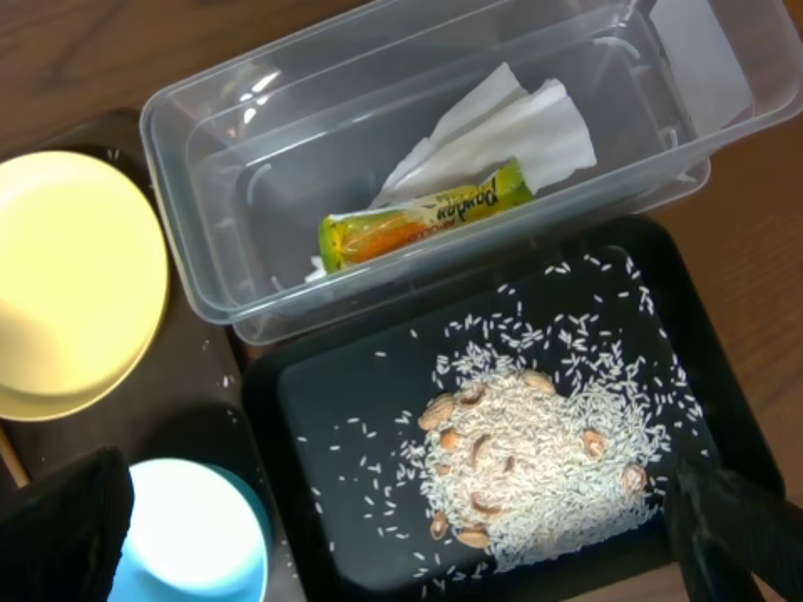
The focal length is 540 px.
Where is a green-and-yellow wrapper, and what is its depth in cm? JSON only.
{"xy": [360, 234], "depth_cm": 32.9}
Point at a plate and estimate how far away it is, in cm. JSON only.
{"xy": [46, 273], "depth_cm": 39.0}
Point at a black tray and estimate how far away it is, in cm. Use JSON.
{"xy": [323, 382], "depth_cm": 35.6}
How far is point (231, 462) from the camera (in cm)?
35.8
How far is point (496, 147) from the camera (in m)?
0.34
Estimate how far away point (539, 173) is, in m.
0.34
